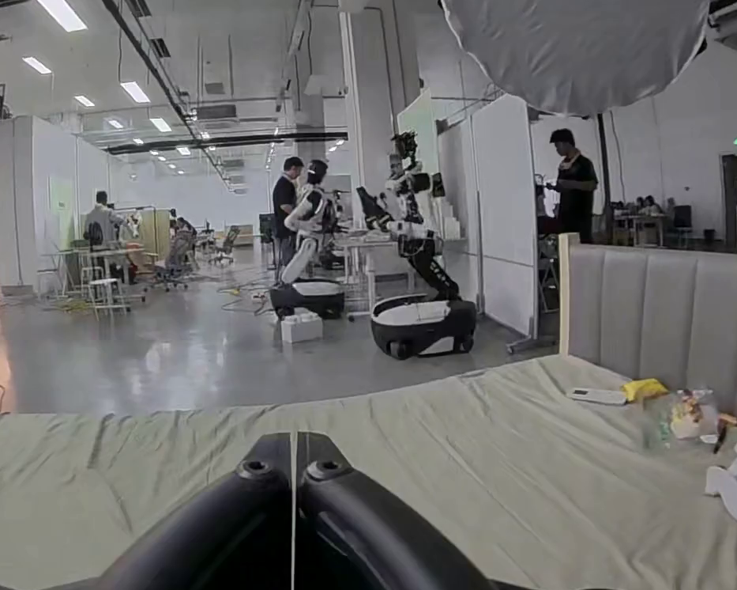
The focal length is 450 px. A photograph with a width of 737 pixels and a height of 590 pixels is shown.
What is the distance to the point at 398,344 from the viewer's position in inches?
118.98

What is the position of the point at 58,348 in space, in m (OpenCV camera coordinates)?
(-2.745, 0.561, 3.386)

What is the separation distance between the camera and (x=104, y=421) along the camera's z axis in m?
0.994

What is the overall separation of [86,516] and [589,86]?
170.6 cm

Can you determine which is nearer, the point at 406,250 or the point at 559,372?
the point at 559,372

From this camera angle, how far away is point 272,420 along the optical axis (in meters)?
1.075

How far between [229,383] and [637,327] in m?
2.351

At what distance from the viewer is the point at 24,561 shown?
0.462 metres

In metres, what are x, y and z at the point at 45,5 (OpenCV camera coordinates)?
(-3.147, -2.866, 3.013)

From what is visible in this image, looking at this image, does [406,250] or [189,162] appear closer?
[406,250]

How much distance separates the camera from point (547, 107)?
1.366m

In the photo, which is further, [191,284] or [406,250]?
[191,284]

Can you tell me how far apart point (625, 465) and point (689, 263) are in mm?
500

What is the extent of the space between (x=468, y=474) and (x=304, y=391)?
1.896 m

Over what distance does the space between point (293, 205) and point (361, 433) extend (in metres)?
4.044

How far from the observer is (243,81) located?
742.7 centimetres

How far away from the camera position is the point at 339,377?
2.819m

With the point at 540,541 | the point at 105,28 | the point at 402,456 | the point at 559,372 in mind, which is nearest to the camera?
the point at 540,541

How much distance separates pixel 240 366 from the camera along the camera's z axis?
3100mm

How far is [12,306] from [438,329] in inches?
226.38

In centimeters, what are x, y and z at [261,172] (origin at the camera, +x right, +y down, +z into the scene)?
(-179.2, -207.1, 722.7)

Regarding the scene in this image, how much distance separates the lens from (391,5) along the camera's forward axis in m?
5.866

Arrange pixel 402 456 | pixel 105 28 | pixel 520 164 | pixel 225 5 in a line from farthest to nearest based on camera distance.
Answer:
pixel 225 5 > pixel 105 28 > pixel 520 164 > pixel 402 456
